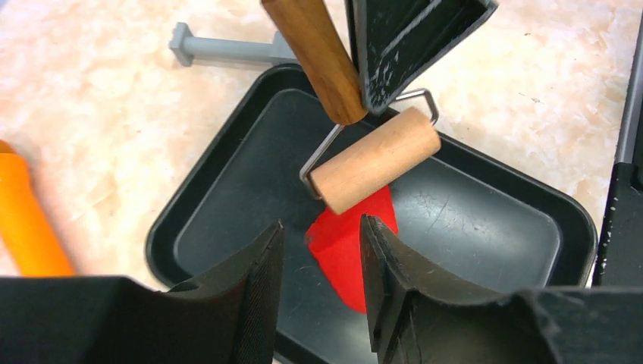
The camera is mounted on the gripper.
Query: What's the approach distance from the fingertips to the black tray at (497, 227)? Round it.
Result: approx. 8 centimeters
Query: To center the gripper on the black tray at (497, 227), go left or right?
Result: right
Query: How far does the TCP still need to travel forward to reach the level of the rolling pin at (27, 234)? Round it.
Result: approx. 6 centimeters
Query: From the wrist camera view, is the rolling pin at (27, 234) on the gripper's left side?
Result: yes
